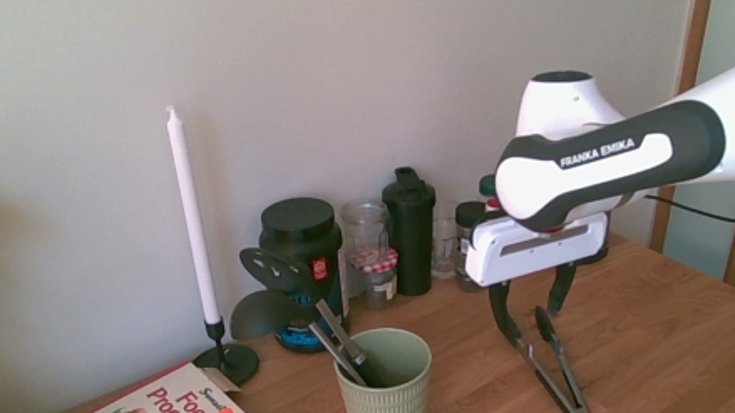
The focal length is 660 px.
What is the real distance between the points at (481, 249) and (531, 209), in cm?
16.4
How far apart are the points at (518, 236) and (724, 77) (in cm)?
34.6
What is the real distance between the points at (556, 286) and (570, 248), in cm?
7.5
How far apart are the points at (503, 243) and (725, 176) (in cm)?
32.6
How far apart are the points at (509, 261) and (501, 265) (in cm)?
1.2
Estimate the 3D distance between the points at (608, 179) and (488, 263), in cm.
26.5
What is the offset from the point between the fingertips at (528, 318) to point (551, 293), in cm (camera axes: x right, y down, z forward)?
3.4, -3.6, 0.5
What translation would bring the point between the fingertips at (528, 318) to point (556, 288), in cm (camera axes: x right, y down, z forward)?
3.8, -4.3, -1.0
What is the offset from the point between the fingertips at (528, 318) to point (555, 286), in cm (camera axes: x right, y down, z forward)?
3.7, -4.6, -0.7
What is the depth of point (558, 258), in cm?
88.4
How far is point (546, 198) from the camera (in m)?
0.65
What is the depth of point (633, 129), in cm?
55.9
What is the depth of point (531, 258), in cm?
86.2
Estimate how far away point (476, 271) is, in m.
0.84
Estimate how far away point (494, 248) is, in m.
0.82
